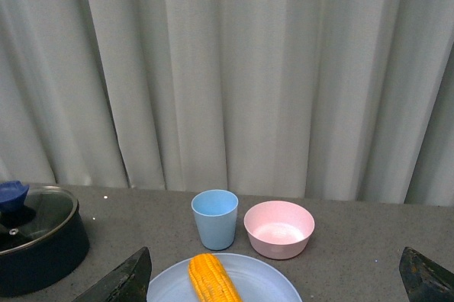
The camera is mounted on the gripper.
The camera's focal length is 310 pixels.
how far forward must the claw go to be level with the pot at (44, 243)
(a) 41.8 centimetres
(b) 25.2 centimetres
b
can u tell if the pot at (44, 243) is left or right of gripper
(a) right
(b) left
b
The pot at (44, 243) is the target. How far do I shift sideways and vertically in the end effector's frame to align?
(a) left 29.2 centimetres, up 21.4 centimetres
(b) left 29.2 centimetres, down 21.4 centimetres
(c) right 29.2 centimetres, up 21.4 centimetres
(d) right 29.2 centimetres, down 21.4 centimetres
b
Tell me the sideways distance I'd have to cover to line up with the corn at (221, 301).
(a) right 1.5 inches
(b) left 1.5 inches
b
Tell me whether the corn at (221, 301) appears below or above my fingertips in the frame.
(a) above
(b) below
b
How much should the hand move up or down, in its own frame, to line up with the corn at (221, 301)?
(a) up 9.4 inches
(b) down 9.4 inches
b
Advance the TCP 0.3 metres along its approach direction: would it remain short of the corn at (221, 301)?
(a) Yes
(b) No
b
